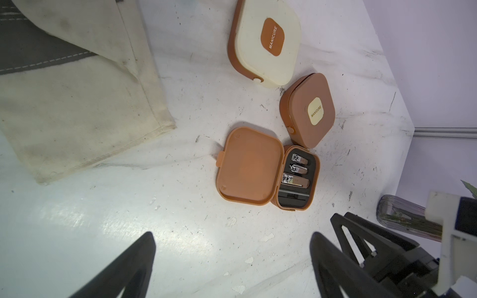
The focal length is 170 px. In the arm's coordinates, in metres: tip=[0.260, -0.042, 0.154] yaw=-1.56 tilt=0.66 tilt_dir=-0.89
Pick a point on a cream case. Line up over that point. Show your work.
Cream case: pixel (265, 31)
Spot straight below the gripper: (178, 181)
Error right in the image ≈ 0.113 m
Error up in the image ≈ 0.187 m
Image right, in the arm's axes = (cos(yaw), sin(yaw)) = (cos(-1.56), sin(-1.56)) = (0.011, -1.000)
Image up, in the arm's axes = (-sin(yaw), cos(yaw)) = (1.000, 0.011)
Move = error right × image right + error up × image up = 0.113 × (0.011, -1.000) + 0.187 × (1.000, 0.011) = (0.188, -0.111) m
Target = tip + move = (0.260, -0.042) + (0.188, -0.111) = (0.448, -0.153) m
Length of the move = √(0.188² + (-0.111)²) = 0.218 m
Lined up before the move (within 0.02 m)? 0.218 ≥ 0.02, so no
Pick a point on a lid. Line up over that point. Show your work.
Lid: pixel (307, 107)
Spot straight below the gripper: (178, 181)
Error right in the image ≈ 0.210 m
Error up in the image ≈ 0.099 m
Image right, in the arm's axes = (cos(yaw), sin(yaw)) = (cos(-1.56), sin(-1.56)) = (0.011, -1.000)
Image up, in the arm's axes = (-sin(yaw), cos(yaw)) = (1.000, 0.011)
Move = error right × image right + error up × image up = 0.210 × (0.011, -1.000) + 0.099 × (1.000, 0.011) = (0.101, -0.209) m
Target = tip + move = (0.260, -0.042) + (0.101, -0.209) = (0.361, -0.251) m
Length of the move = √(0.101² + (-0.209)²) = 0.232 m
Lined up before the move (within 0.02 m)? 0.232 ≥ 0.02, so no
